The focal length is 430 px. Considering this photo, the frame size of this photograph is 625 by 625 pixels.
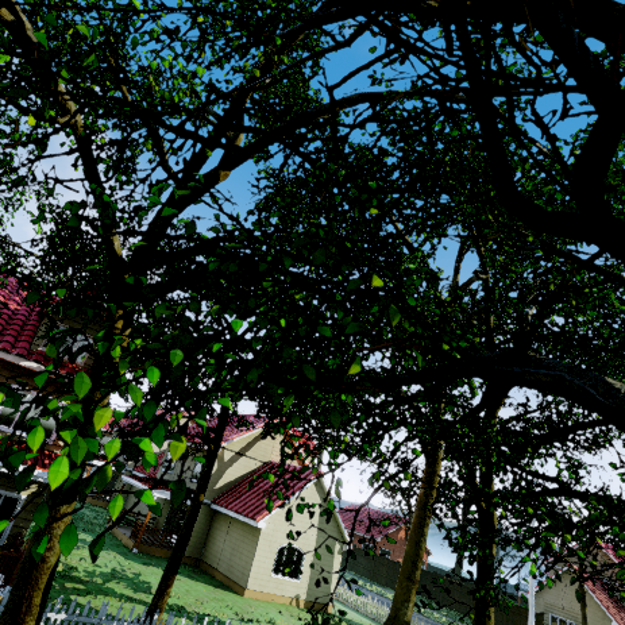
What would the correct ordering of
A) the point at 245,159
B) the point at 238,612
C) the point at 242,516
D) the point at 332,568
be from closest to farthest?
the point at 245,159
the point at 238,612
the point at 242,516
the point at 332,568

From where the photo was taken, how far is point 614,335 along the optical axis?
1540cm

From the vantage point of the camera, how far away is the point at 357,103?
1225cm

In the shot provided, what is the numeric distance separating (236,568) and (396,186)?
21202 millimetres

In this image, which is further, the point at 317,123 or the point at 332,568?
the point at 332,568

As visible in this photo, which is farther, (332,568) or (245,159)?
(332,568)

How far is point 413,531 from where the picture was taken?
2636 centimetres

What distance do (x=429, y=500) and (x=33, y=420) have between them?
2707 centimetres

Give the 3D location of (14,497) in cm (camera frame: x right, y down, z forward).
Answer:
(-956, 583, 1348)

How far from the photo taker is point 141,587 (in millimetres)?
17997

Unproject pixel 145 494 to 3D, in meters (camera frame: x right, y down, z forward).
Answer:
(-1.05, 1.12, 2.70)

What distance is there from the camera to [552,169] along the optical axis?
51.1 ft

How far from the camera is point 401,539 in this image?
59447 mm

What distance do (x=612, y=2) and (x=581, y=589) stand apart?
46.2 metres

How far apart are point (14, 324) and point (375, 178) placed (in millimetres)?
13435

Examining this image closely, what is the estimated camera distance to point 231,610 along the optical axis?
63.2 feet

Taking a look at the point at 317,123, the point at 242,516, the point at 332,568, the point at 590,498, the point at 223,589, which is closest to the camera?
the point at 317,123

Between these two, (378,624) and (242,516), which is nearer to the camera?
(242,516)

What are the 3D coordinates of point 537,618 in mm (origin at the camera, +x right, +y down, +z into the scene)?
(18025, 24711, 39235)

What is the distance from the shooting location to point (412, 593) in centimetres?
2513

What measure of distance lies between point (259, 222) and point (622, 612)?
5086cm

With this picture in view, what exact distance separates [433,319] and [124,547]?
24.0 metres

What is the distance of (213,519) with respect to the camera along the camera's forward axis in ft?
87.8
